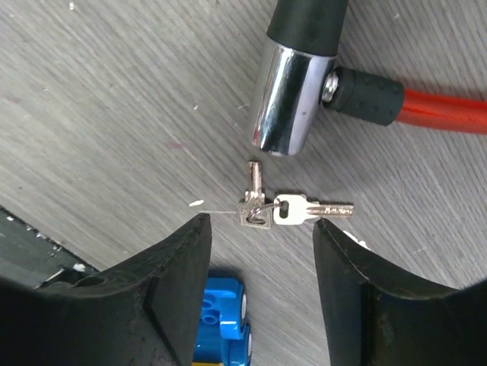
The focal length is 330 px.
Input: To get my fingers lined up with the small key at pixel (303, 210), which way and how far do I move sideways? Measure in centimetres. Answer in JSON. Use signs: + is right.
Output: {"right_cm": 2.1}
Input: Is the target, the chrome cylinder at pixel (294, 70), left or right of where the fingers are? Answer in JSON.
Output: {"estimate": "right"}
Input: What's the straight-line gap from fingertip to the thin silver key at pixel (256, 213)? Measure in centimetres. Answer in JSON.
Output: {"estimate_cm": 2.5}
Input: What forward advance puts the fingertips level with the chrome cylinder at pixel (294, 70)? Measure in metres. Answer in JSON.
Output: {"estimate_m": 0.013}
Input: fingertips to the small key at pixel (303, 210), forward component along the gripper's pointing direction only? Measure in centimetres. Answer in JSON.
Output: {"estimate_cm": 1.6}
